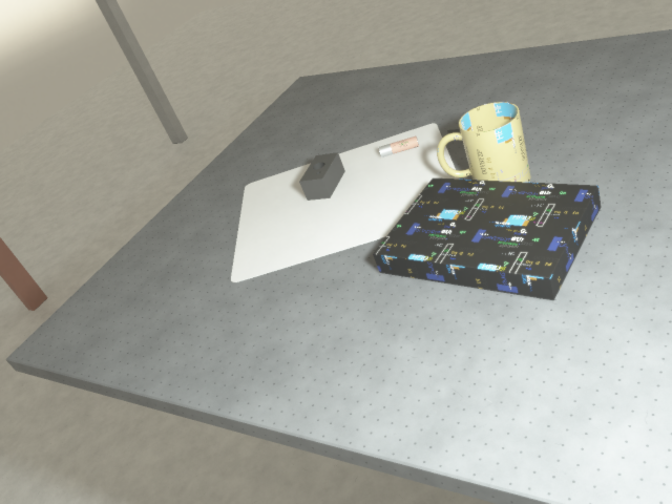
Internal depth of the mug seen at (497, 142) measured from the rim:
3.7 inches
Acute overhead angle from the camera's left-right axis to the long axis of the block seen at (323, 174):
70°
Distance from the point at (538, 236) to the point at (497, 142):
6.2 inches
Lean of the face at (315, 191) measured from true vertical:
0°
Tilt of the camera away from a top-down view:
56°
